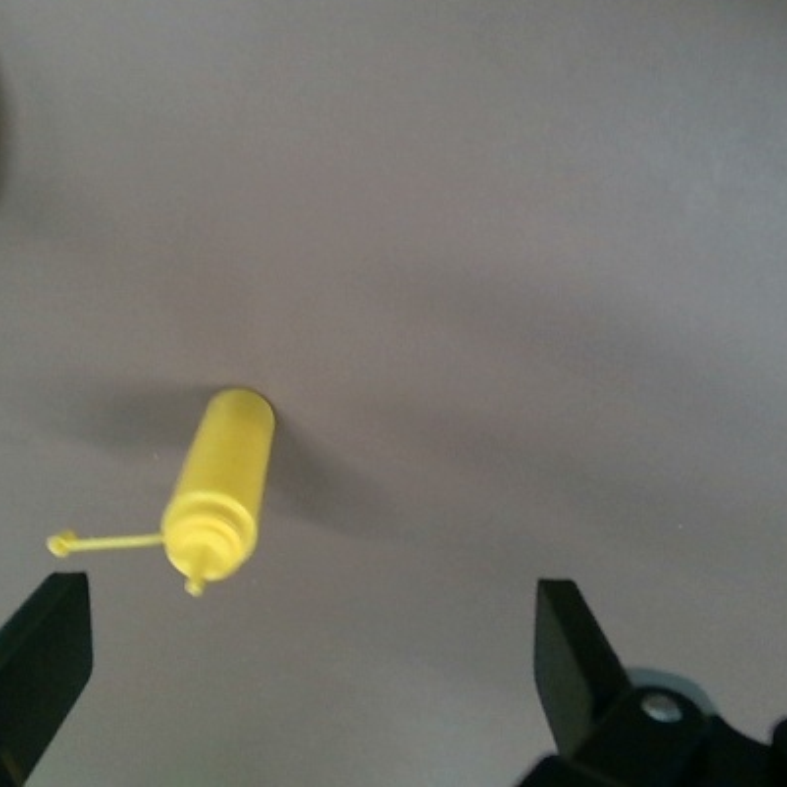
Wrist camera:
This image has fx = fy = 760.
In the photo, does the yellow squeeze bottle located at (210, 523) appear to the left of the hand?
Yes.
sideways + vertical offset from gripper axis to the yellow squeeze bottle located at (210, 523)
2.6 inches left and 2.5 inches down.
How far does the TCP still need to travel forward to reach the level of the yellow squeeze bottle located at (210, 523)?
8.0 inches.
